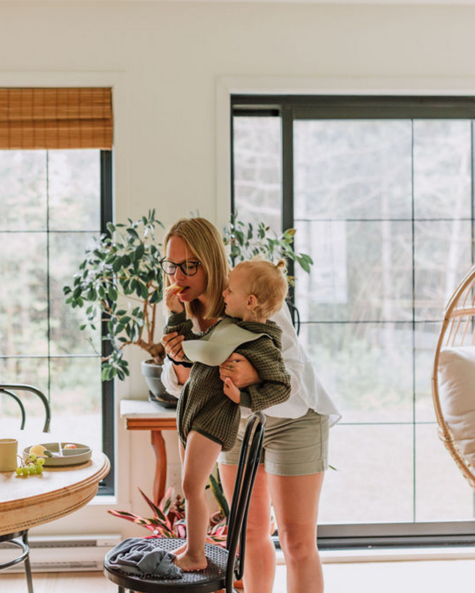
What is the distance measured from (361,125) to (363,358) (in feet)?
4.01

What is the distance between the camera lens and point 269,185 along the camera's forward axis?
3482 millimetres

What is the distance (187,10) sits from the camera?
317 centimetres

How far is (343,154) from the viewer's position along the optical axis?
11.2 feet

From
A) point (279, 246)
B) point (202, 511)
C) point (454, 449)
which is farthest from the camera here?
point (279, 246)

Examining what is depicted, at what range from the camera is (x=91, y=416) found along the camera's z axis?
132 inches

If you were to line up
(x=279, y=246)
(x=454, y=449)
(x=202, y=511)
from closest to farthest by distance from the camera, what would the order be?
1. (x=202, y=511)
2. (x=454, y=449)
3. (x=279, y=246)

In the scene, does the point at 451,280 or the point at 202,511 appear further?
the point at 451,280

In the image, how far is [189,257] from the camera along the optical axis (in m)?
1.93

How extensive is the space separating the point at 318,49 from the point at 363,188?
732 mm

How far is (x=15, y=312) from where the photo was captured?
3316 millimetres

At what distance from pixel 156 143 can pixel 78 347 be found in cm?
111

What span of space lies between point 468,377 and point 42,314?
208 cm

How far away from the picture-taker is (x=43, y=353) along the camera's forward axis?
333cm

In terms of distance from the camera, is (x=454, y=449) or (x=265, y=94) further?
(x=265, y=94)

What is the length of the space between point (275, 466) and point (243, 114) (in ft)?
6.60

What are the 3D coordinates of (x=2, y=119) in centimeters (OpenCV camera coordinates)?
(-114, -86, 316)

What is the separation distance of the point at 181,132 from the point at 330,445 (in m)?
1.79

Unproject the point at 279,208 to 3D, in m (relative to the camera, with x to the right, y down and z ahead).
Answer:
(0.23, -0.47, 3.47)

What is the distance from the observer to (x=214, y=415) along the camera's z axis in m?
1.78

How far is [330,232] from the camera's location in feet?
11.2

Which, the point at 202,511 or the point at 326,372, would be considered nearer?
the point at 202,511

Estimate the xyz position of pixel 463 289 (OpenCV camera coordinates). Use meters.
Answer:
(0.83, -0.03, 2.41)
